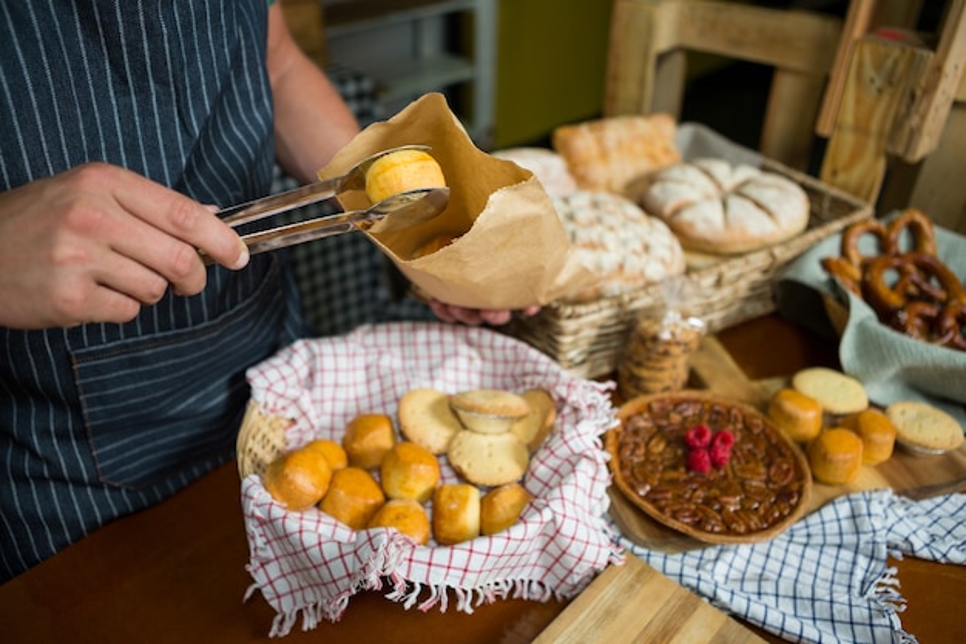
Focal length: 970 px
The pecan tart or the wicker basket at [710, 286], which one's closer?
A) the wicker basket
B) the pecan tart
B
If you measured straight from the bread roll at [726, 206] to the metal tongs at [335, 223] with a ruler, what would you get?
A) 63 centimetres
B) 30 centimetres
A
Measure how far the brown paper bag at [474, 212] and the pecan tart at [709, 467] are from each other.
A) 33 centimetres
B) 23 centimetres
A
